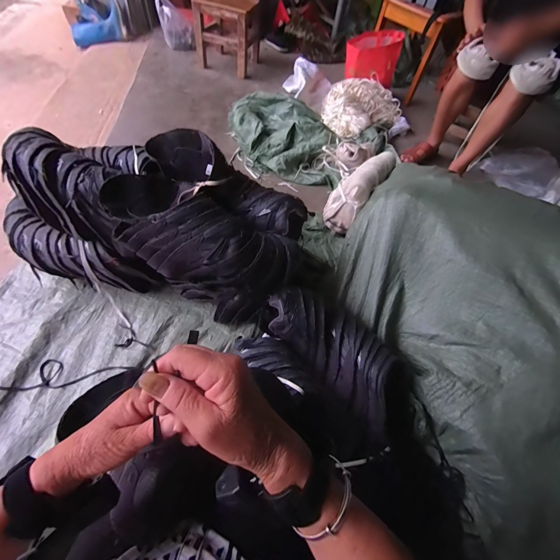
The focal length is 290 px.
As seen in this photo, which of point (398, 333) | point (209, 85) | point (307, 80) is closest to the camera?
point (398, 333)

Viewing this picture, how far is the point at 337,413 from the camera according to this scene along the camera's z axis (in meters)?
0.768

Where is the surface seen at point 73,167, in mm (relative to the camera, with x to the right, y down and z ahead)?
(-495, -269, 704)

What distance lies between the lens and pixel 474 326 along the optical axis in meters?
0.840

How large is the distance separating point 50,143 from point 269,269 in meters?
0.608

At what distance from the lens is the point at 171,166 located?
2.671 ft

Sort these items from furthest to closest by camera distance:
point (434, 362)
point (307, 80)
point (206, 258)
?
1. point (307, 80)
2. point (434, 362)
3. point (206, 258)

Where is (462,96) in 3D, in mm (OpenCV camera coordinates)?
(746, -752, 1204)

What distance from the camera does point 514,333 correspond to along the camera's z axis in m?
0.794

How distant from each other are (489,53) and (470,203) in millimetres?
643

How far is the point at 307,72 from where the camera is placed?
1.758m

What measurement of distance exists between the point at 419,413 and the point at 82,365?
93.2 cm

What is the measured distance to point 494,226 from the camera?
0.841 m

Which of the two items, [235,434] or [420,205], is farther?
[420,205]

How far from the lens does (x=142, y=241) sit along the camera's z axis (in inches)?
26.86

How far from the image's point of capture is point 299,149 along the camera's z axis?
4.288ft

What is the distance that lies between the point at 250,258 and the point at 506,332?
0.723 metres

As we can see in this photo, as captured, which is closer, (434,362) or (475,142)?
(434,362)

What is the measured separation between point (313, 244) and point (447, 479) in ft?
2.679

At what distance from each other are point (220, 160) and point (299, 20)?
7.098 ft

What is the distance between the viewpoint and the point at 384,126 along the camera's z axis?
5.417 feet

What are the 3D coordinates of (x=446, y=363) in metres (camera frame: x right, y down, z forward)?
(0.471, 0.237, 0.833)

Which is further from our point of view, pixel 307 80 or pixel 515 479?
pixel 307 80
